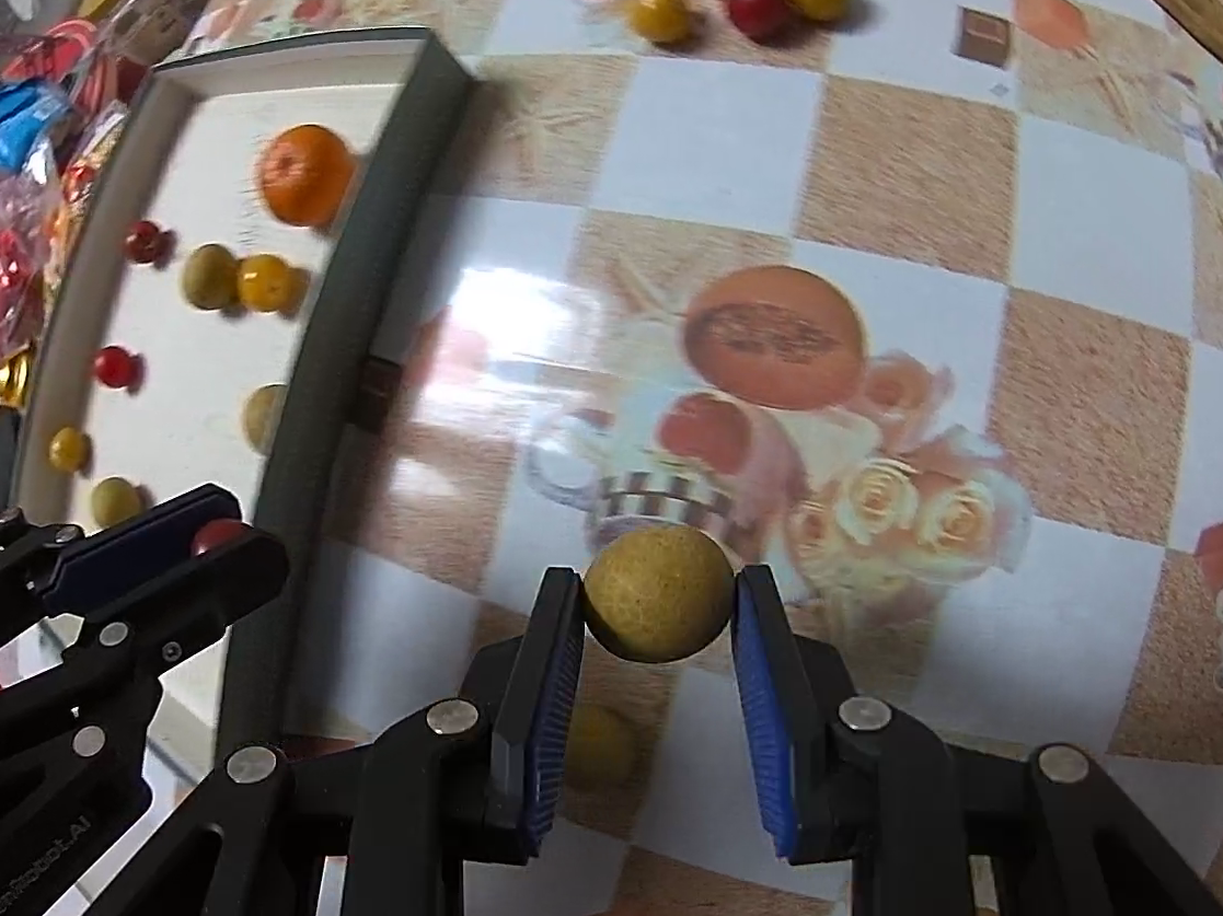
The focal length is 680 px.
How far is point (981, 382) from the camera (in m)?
0.174
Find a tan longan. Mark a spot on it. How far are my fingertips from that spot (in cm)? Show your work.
Where the fingertips would meet: at (659, 606), depth ≈ 12.9 cm
Tan longan: at (660, 595), depth ≈ 10.8 cm
Ahead = object depth - fingertip depth = 10.8 - 12.9 = -2.1 cm
Right of the fingertips ≈ 0.0 cm
Down from the fingertips ≈ -0.8 cm
Straight-line distance = √(ahead² + right² + down²) = √((-2.1)² + 0.0² + (-0.8)²) = 2.2 cm
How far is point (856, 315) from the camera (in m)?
0.185
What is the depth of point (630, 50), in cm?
21.6
